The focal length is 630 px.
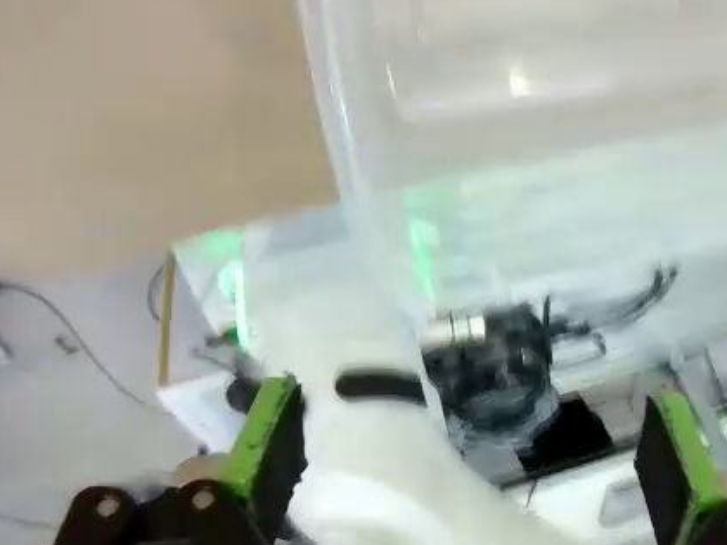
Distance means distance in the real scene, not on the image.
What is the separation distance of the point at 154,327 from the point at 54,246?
1385 millimetres

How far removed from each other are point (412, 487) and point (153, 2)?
27.0cm

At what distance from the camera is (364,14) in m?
0.258

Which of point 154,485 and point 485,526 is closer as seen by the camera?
point 485,526

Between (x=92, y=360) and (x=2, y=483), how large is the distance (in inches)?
36.35

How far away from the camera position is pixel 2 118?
0.860 ft

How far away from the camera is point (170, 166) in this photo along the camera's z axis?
11.73 inches

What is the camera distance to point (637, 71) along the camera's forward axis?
0.969ft

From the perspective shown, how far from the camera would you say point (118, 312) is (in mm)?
1575

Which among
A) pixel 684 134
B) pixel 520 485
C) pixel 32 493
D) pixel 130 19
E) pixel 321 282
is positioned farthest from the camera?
pixel 32 493

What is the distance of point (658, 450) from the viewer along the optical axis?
0.394 ft

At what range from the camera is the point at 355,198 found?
32.9 centimetres

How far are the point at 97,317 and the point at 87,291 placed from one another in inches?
3.63

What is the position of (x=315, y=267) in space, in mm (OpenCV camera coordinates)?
(-35, -4, 460)

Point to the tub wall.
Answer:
(579, 168)

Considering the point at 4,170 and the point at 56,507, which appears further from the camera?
the point at 56,507

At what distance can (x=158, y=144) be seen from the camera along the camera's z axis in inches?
11.32

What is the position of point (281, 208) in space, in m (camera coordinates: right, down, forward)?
(-0.043, -0.033, 0.325)
